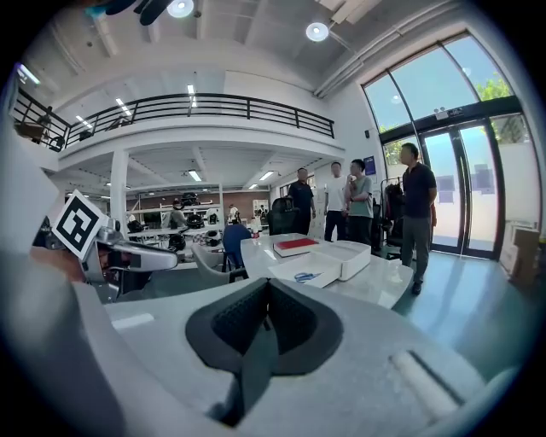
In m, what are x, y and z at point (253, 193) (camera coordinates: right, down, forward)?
(-0.764, -1.038, 5.722)

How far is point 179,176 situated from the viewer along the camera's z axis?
413.4cm

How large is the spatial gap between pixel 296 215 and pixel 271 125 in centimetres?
203.3

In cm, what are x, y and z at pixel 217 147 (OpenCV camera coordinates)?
(-134.4, -173.5, 287.7)

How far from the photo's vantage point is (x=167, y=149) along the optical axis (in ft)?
8.09

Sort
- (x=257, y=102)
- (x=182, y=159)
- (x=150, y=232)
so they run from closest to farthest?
1. (x=150, y=232)
2. (x=257, y=102)
3. (x=182, y=159)

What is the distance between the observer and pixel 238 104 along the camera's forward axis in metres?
2.36

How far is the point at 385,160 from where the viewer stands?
7.649 feet

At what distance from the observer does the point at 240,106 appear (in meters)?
2.39

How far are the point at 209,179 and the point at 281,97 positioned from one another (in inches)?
159.18

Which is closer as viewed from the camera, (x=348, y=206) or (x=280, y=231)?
(x=280, y=231)

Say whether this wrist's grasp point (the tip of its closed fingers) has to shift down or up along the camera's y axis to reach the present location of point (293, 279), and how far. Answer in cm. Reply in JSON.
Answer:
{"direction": "down", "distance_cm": 19.2}

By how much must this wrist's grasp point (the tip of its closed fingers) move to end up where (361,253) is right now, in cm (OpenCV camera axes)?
(39.6, 10.5, 37.0)

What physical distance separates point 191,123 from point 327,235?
3.34 metres

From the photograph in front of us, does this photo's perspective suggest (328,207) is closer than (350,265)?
No

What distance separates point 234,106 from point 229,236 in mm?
2871

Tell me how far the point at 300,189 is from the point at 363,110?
114.58 inches

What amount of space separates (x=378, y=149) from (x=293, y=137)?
79.73 inches

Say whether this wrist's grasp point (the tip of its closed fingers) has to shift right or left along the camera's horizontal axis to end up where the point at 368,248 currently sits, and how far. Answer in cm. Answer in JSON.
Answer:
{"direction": "right", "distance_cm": 46.3}

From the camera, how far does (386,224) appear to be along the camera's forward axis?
210.9 cm

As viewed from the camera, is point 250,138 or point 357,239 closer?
point 357,239

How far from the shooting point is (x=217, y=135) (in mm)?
2079

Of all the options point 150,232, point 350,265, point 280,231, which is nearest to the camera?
point 350,265

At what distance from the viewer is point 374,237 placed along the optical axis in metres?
2.23

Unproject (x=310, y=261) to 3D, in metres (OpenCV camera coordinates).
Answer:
(0.186, 0.214, 0.577)

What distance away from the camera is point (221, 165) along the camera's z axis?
402.3cm

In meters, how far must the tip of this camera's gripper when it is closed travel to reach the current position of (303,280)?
0.41
